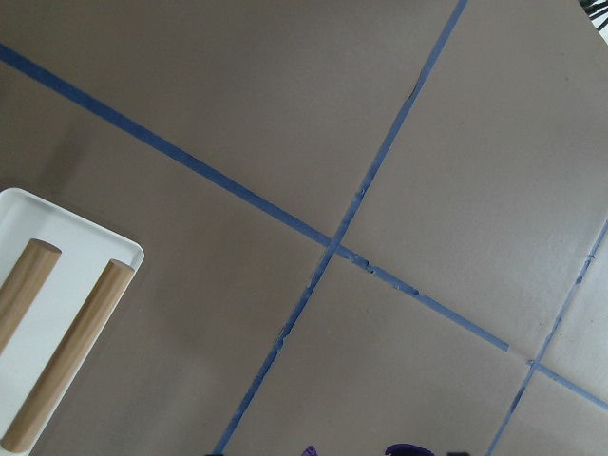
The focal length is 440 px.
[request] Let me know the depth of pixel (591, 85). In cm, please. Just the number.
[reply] 56.8
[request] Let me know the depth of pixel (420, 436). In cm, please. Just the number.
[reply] 55.1
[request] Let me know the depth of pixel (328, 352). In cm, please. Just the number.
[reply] 46.2
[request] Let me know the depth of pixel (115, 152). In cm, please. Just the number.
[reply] 33.6
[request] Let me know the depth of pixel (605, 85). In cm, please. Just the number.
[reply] 58.2
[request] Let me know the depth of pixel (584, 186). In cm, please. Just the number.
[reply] 60.1
